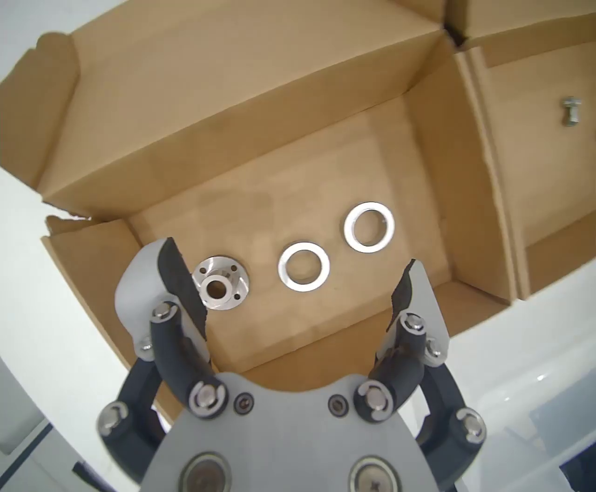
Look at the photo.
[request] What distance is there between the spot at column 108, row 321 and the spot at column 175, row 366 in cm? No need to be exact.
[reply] 14 cm
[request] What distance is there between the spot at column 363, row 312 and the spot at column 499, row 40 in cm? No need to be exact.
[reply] 27 cm
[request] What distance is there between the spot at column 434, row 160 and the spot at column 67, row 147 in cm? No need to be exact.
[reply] 31 cm
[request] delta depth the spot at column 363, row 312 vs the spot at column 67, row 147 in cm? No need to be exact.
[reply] 9 cm
